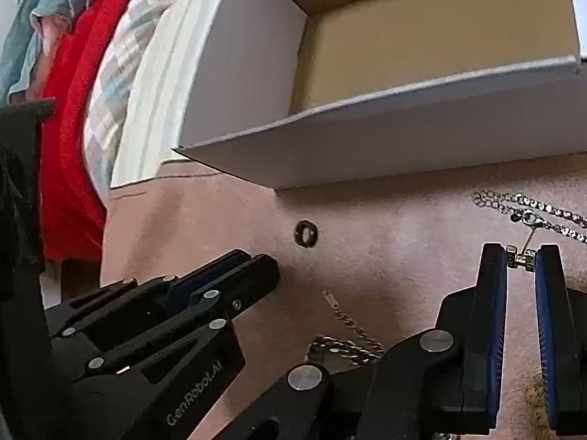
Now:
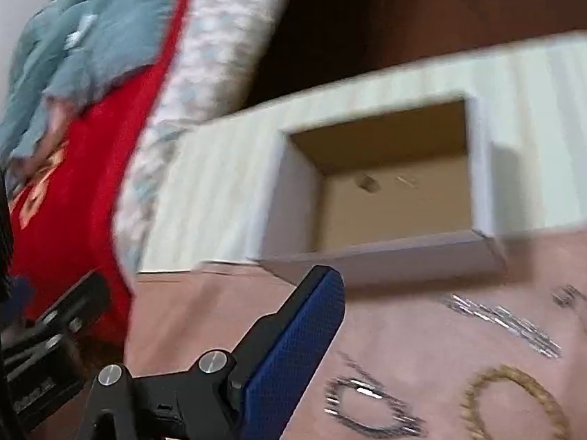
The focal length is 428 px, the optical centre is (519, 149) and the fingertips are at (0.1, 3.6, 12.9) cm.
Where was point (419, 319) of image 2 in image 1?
[455, 236]
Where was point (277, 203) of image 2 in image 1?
[221, 53]
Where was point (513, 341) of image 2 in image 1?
out of view
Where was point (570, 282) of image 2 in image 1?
out of view
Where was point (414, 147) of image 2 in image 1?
out of view
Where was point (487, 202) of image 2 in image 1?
out of view
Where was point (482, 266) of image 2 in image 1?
[571, 138]
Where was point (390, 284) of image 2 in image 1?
[406, 174]
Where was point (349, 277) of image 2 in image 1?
[332, 160]
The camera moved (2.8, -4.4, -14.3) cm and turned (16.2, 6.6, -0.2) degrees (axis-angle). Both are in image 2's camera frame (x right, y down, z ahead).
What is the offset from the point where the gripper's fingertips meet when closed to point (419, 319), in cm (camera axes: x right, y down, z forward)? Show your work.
Match in image 1: (455, 236)
Lens distortion: too large to triangulate
Estimated depth ≈ 29.6 cm
Right of the camera ≈ -7.5 cm
Down from the camera ≈ 12.8 cm
Offset = (right, down, depth) - fingertips = (-7.5, 12.8, 29.6) - (0.1, 3.6, 12.9) = (-7.6, 9.2, 16.7) cm
Between the fingers? no
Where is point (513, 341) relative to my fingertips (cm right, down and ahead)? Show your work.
Match in image 1: out of view, so can't triangulate
Estimated depth ≈ 27.9 cm
Right of the camera ≈ -0.4 cm
Down from the camera ≈ 13.5 cm
Offset = (right, down, depth) - fingertips = (-0.4, 13.5, 27.9) - (0.1, 3.6, 12.9) = (-0.5, 9.9, 15.0) cm
Between the fingers? no
